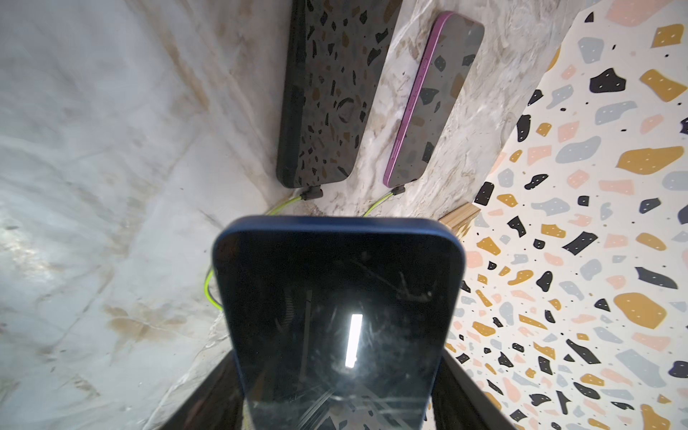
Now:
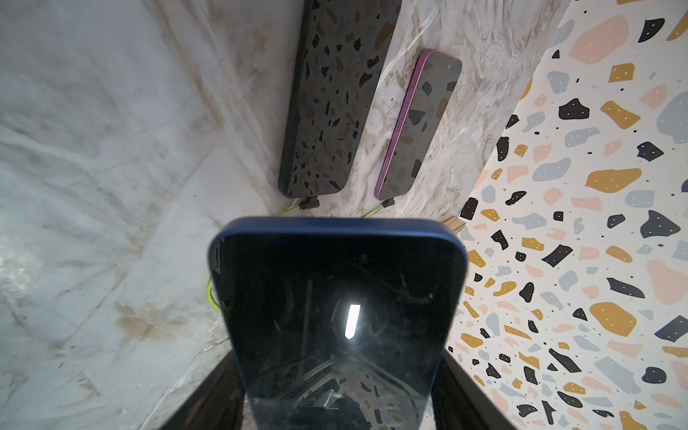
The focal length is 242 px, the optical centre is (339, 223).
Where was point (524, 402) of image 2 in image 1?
[537, 392]
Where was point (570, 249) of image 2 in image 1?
[595, 237]
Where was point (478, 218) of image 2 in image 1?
[494, 204]
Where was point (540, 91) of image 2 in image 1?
[569, 61]
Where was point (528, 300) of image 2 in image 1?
[545, 289]
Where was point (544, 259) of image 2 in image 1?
[565, 247]
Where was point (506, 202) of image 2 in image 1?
[526, 186]
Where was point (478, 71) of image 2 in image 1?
[501, 39]
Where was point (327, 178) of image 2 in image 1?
[335, 164]
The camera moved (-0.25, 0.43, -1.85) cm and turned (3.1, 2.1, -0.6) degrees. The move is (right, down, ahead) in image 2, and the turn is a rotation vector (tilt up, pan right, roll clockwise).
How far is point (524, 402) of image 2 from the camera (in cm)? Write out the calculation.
Same point in image 1: (537, 392)
Lens distortion: small, but non-square pixels can throw off triangulation
Depth ≈ 64.7 cm
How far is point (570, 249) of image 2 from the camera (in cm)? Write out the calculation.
Same point in image 1: (595, 237)
Lens distortion: small
Without the rotation = (595, 237) rotated by (-3.1, -2.1, 0.6) degrees = (578, 252)
Shift in x = 578 - 570 = 8 px, too small to triangulate
Depth ≈ 48.1 cm
